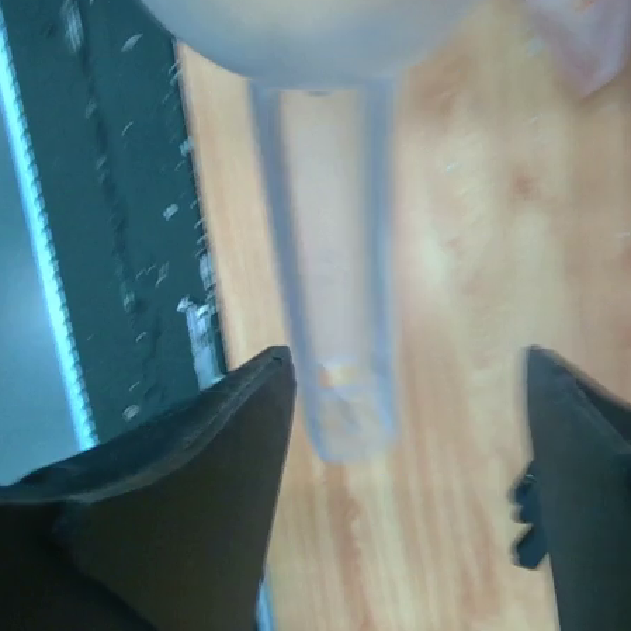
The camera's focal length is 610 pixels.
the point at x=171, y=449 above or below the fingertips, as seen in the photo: below
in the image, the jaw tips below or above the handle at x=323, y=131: below
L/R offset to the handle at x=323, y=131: 4.5 cm left
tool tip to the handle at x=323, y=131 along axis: 22.3 cm
